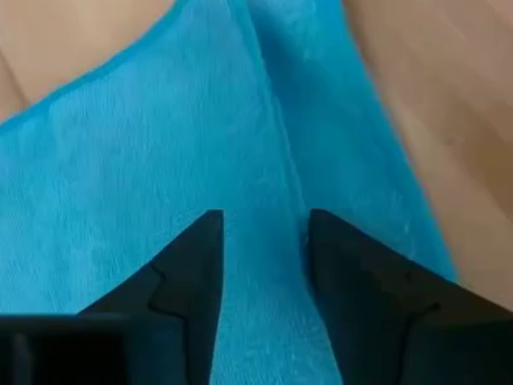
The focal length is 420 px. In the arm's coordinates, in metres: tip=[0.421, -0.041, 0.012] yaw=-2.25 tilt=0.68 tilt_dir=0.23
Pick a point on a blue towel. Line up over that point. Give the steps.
Blue towel: at (225, 119)
Spot straight below the gripper: (289, 220)
Gap right in the image ≈ -0.020 m
Gap up in the image ≈ 0.029 m
Image right, in the arm's axes = (cos(yaw), sin(yaw)) = (cos(-2.25), sin(-2.25)) = (-0.628, -0.778)
Image up, in the arm's axes = (-sin(yaw), cos(yaw)) = (0.778, -0.628)
Move = gap right × image right + gap up × image up = -0.020 × (-0.628, -0.778) + 0.029 × (0.778, -0.628) = (0.035, -0.003) m
Target = tip + move = (0.421, -0.041) + (0.035, -0.003) = (0.456, -0.044) m
Length of the move = √(0.035² + (-0.003)²) = 0.035 m
Lined up to begin with (within 0.02 m)? 0.035 ≥ 0.02, so no
